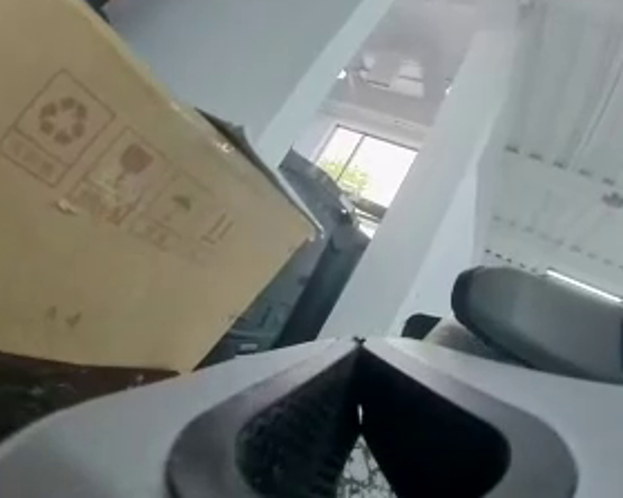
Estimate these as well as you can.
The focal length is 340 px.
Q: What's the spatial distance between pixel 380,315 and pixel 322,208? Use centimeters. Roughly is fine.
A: roughly 51 centimeters
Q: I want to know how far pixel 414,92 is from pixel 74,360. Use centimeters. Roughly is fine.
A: roughly 702 centimeters
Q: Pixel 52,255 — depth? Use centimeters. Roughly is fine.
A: roughly 24 centimeters
